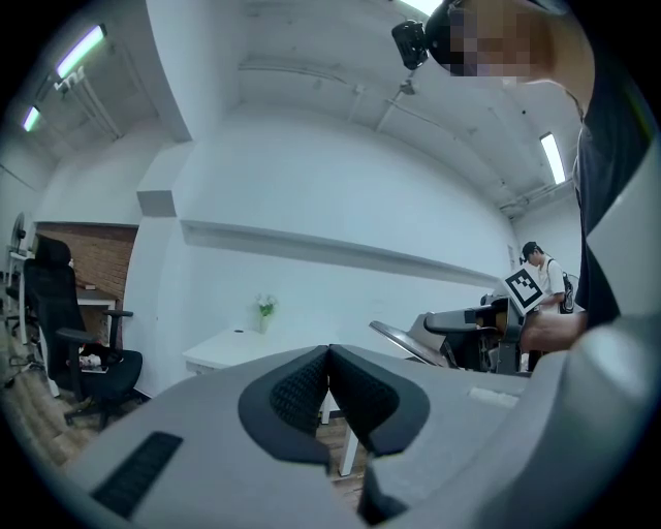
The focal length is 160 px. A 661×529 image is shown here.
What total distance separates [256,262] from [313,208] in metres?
0.645

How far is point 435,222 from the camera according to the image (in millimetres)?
1546

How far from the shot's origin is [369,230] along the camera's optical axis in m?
1.302

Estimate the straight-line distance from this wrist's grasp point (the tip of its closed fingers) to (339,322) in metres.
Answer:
1.234

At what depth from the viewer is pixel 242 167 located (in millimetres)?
1159

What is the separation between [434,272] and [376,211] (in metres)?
1.005

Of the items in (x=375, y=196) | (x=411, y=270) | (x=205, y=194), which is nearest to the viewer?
(x=205, y=194)

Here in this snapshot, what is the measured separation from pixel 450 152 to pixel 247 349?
3.327 meters

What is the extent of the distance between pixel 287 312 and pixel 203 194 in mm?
1221

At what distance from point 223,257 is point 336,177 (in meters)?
1.225

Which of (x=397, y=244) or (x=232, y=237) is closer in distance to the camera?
(x=232, y=237)

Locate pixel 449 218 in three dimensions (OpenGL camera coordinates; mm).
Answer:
(1485, 570, -1642)

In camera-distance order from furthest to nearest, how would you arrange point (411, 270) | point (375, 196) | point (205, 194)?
point (411, 270) > point (375, 196) > point (205, 194)

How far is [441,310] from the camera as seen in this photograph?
1554 mm

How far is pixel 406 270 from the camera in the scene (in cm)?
152.5

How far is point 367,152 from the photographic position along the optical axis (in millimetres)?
1524

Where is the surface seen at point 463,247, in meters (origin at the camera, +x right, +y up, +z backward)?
(1.651, 0.206, -1.608)

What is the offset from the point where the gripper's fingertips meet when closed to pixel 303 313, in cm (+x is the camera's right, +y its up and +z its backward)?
(-23.3, -34.6, -109.8)

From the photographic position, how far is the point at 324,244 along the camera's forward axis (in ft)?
4.394

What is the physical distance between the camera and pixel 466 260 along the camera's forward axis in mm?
1576

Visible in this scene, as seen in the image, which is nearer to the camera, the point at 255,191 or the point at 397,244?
the point at 255,191

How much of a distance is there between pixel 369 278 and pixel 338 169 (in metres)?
1.079

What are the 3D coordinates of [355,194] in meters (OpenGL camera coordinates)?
(0.225, 0.635, -1.351)

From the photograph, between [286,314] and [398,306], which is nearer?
[286,314]

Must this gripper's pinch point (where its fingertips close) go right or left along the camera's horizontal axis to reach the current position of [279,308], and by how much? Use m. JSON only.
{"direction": "left", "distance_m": 0.417}

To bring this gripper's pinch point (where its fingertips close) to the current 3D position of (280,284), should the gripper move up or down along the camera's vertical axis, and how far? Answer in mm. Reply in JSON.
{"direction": "down", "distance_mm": 113}

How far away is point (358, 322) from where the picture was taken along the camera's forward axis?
1299mm
